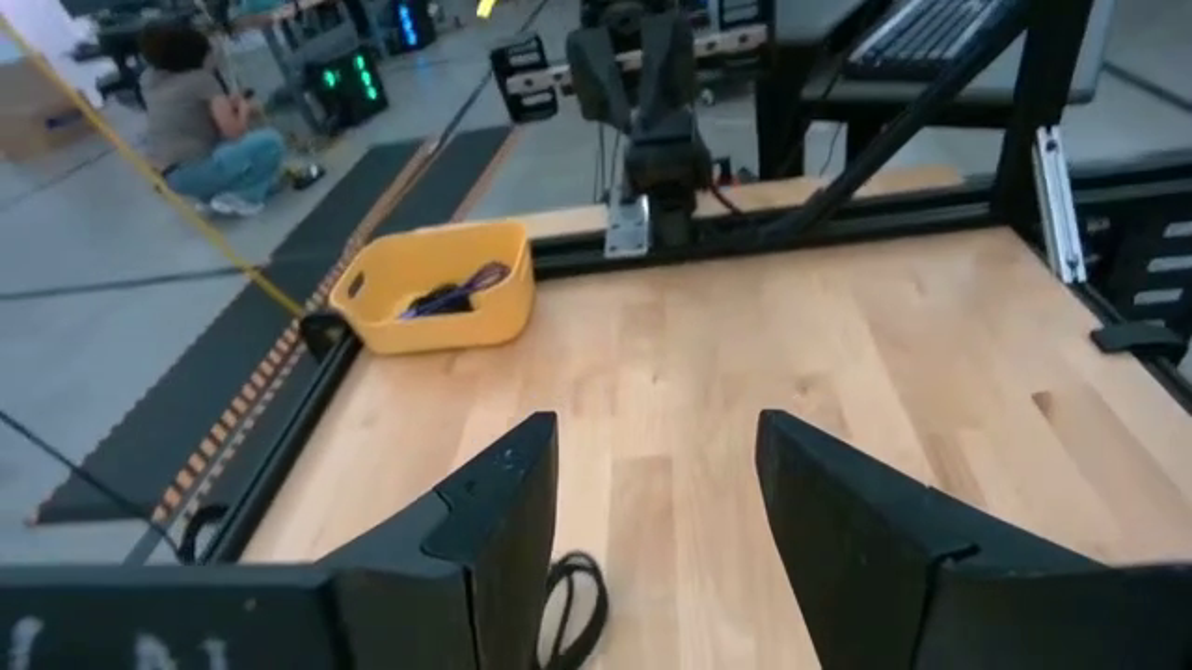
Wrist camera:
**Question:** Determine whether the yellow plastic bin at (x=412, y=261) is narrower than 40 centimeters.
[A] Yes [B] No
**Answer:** [A] Yes

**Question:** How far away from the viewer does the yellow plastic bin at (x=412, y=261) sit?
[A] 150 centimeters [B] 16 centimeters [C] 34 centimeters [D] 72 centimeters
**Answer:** [D] 72 centimeters

